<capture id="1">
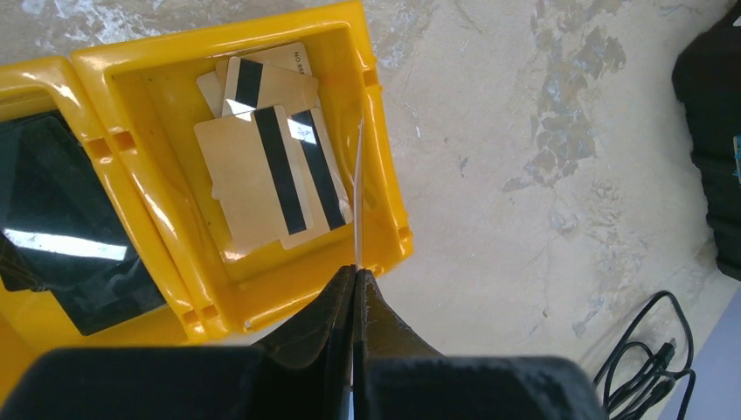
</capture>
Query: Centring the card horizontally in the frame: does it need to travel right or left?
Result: right
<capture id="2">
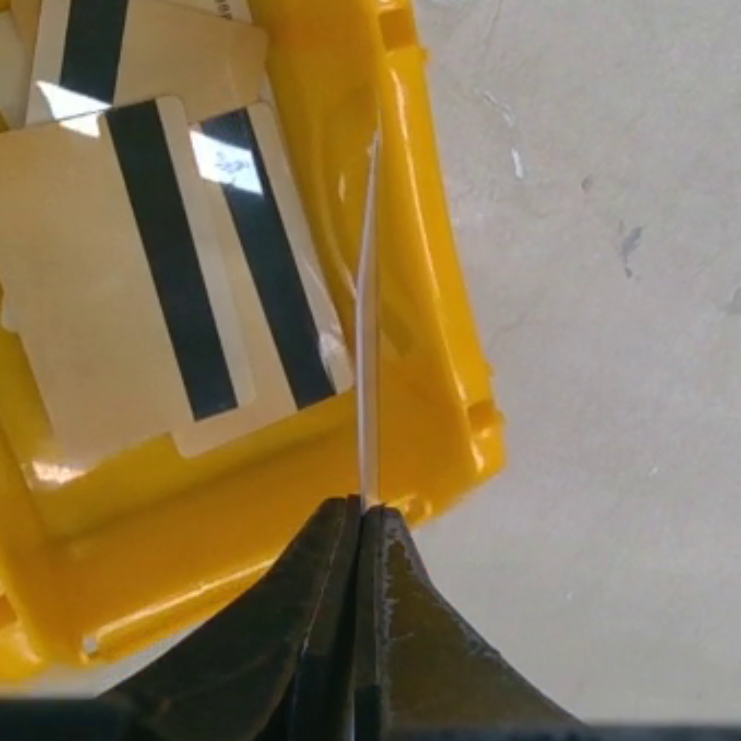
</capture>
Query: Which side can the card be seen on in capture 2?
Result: left
